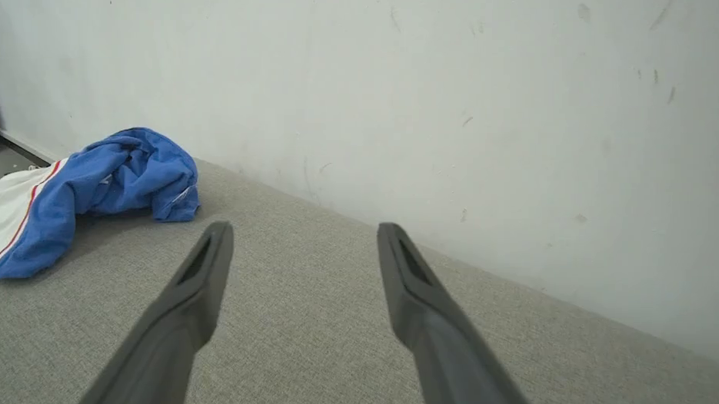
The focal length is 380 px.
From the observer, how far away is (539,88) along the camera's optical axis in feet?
1.426

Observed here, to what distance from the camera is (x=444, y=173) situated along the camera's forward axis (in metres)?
0.525

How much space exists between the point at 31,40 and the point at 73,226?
102.7 centimetres

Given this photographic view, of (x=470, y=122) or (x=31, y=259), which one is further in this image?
(x=470, y=122)

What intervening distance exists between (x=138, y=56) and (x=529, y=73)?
2.413 feet

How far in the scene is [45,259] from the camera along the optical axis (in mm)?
290

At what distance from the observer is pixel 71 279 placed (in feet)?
0.967

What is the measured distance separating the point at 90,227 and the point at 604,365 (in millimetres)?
479

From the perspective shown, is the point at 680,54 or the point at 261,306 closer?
the point at 261,306

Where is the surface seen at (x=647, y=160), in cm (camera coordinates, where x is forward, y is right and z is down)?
(41.7, 28.6, -4.2)

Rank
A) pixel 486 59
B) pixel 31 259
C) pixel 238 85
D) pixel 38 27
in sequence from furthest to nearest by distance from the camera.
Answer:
pixel 38 27
pixel 238 85
pixel 486 59
pixel 31 259

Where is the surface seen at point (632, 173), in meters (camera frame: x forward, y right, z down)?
(0.427, 0.278, -0.030)

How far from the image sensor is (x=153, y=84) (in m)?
0.747

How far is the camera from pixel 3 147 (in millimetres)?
1316

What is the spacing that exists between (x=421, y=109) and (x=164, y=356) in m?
0.476

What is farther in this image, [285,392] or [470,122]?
[470,122]

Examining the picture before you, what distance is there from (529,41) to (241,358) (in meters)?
0.413

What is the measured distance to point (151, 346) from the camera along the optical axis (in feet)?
0.221

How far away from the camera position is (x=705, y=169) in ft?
1.301

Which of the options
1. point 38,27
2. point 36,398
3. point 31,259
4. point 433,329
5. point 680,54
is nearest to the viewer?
point 433,329

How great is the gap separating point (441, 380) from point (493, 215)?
47.2 cm

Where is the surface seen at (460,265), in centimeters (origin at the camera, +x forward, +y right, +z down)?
(42.9, 10.4, 6.7)

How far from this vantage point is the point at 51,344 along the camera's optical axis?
0.241 metres
